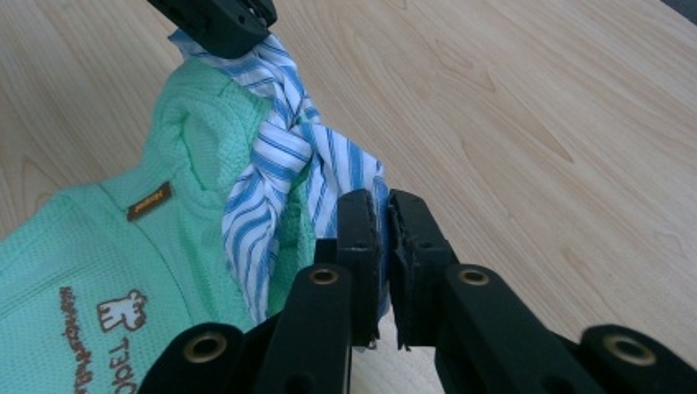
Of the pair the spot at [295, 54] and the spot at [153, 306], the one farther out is the spot at [295, 54].
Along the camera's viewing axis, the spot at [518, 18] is 11.2 inches out.
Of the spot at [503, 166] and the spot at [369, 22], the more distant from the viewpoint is the spot at [369, 22].
